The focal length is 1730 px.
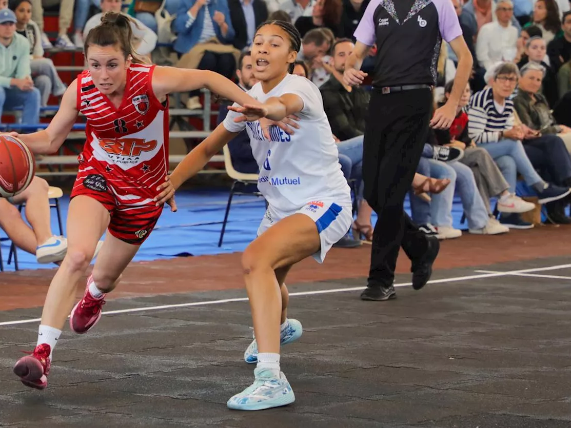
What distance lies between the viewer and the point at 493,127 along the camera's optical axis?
1805cm

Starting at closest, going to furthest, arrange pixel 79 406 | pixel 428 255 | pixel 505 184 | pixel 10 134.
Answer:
1. pixel 79 406
2. pixel 10 134
3. pixel 428 255
4. pixel 505 184

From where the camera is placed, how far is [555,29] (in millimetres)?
25631

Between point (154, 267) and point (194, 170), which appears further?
point (154, 267)

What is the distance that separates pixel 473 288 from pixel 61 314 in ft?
17.6

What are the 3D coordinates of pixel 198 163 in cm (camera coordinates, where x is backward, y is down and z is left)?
(-797, -23, 40)

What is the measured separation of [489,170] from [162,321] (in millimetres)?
8198

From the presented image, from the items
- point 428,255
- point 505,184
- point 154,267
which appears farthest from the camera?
point 505,184

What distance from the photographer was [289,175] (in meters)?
7.90

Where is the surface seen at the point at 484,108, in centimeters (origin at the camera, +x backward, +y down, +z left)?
(-1795, -110, -206)

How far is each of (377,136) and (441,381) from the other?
3.88 m

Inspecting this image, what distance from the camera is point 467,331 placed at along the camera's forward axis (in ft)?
31.6

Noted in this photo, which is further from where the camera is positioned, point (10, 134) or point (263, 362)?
point (10, 134)

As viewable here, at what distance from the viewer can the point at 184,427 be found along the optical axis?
20.7 ft

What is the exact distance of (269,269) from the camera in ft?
23.9

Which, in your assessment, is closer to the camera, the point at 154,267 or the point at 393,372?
the point at 393,372

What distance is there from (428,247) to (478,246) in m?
4.46

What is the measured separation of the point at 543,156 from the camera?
62.1 feet

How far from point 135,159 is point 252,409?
178 centimetres

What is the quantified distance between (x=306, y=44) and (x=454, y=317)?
740cm

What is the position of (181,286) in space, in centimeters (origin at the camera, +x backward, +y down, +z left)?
(-1228, 52, 74)

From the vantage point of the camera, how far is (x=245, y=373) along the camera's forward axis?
7.90 m

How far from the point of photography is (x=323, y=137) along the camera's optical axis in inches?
313
